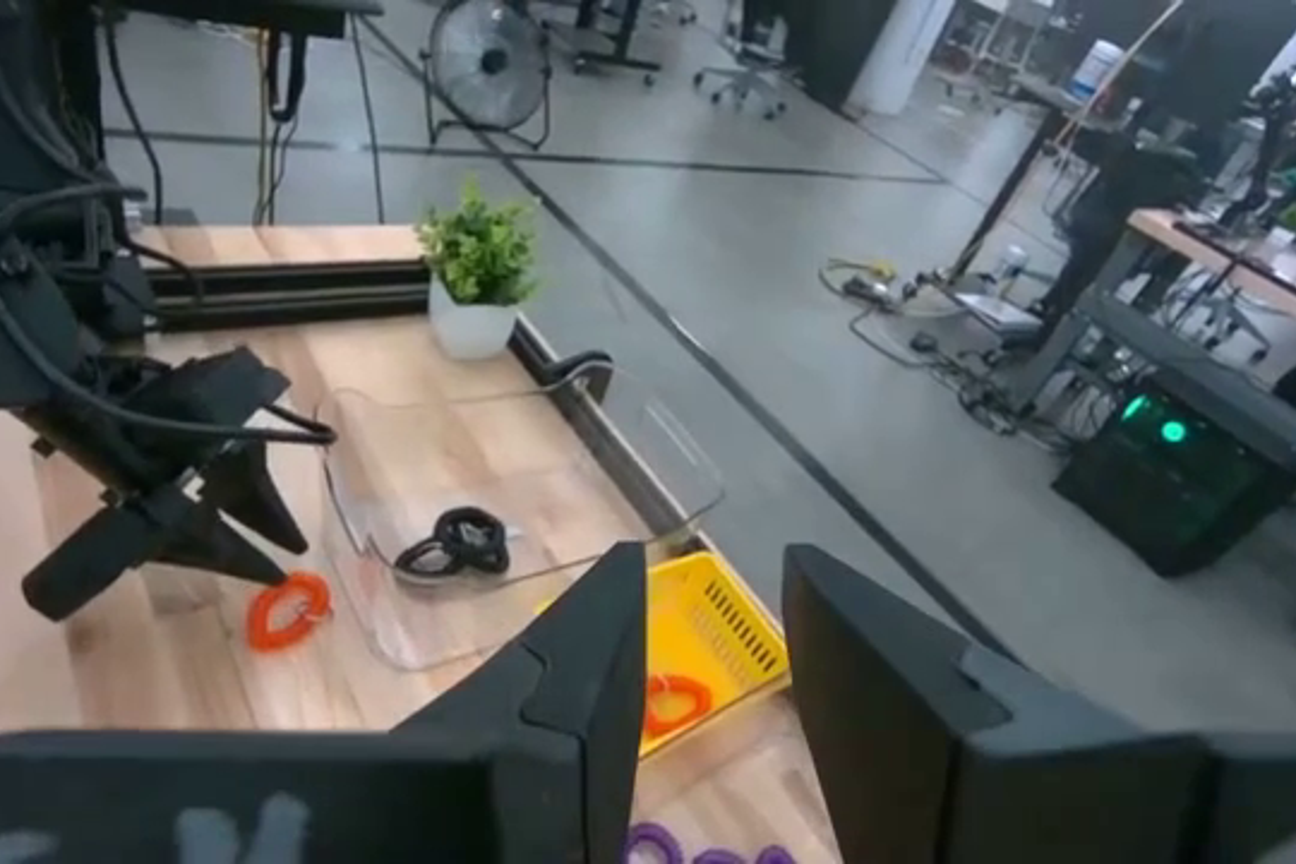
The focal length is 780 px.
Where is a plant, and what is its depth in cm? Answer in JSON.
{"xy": [476, 238], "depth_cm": 67.0}
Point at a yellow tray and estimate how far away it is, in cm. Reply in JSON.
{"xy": [716, 639], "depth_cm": 56.6}
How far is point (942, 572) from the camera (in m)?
2.172
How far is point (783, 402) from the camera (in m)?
2.629
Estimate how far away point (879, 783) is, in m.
0.074
